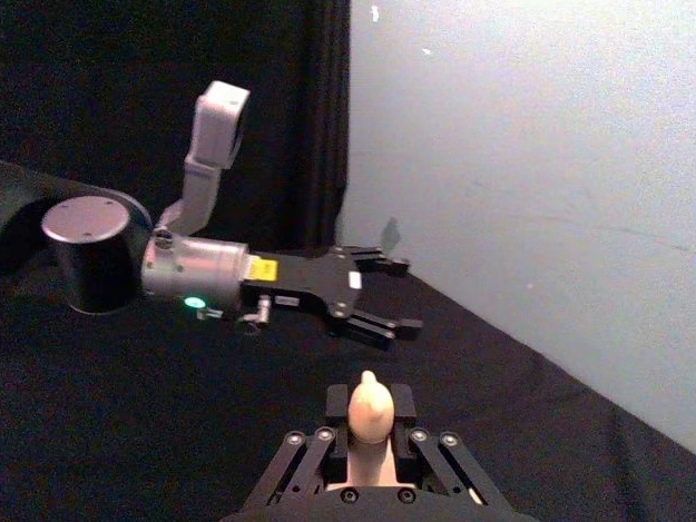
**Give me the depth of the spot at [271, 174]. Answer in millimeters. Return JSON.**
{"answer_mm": 971}

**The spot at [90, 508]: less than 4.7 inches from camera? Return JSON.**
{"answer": false}

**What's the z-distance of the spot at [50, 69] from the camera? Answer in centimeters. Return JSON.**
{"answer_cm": 75.8}

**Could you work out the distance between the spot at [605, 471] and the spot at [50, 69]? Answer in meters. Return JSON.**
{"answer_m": 0.977}

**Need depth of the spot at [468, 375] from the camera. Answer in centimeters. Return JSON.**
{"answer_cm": 48.5}

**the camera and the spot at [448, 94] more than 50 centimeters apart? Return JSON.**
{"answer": true}

